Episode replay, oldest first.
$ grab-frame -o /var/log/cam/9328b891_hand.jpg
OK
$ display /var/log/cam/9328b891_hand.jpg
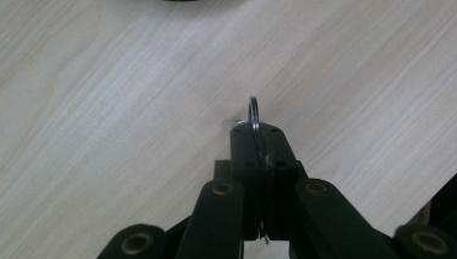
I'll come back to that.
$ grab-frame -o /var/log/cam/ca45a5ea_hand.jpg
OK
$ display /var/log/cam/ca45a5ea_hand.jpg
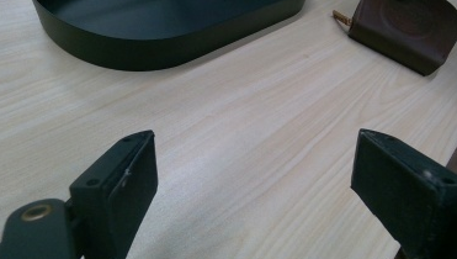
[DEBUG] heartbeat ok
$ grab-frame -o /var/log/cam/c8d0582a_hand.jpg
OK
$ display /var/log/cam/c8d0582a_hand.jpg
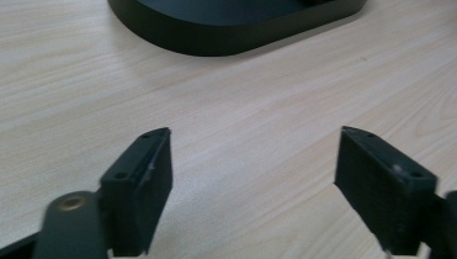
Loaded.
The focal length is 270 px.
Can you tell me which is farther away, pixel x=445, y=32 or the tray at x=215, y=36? pixel x=445, y=32
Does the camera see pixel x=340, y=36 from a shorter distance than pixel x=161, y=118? no
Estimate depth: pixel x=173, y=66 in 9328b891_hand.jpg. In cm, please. 17 cm
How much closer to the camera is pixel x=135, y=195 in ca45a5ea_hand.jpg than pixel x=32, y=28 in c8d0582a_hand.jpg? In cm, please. 10 cm
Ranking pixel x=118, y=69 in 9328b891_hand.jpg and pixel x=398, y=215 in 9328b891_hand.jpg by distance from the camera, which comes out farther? pixel x=398, y=215 in 9328b891_hand.jpg
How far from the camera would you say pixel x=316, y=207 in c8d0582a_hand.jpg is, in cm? 16 cm
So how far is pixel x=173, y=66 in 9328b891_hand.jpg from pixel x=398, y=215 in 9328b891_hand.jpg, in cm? 19 cm
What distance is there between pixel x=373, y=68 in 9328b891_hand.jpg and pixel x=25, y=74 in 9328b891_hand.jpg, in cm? 22 cm
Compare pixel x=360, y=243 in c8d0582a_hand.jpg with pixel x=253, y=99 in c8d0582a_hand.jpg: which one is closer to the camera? pixel x=360, y=243 in c8d0582a_hand.jpg
